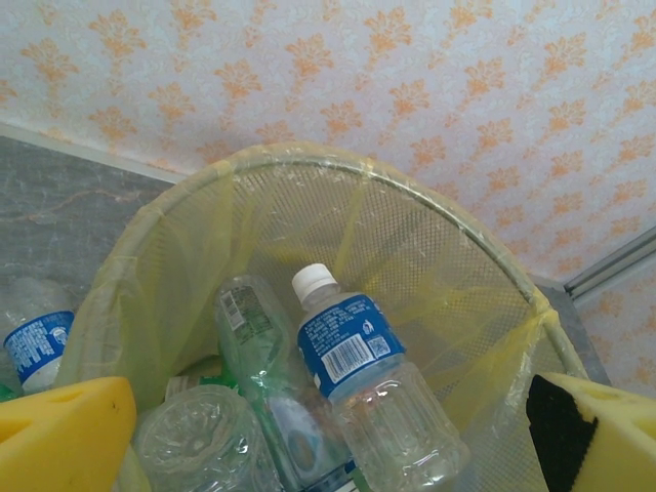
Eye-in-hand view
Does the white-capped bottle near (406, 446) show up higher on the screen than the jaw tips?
No.
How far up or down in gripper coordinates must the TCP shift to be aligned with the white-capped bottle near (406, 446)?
Down by 12.9 centimeters.
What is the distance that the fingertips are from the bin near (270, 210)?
18.4 centimeters.
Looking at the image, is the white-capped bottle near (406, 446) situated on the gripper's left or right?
Right.
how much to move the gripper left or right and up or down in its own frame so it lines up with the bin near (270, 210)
Left by 3.9 centimeters, down by 2.2 centimeters.
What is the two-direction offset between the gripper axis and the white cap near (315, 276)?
Left by 1.0 centimeters, down by 7.8 centimeters.
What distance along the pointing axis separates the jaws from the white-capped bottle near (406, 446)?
8.7 centimeters.
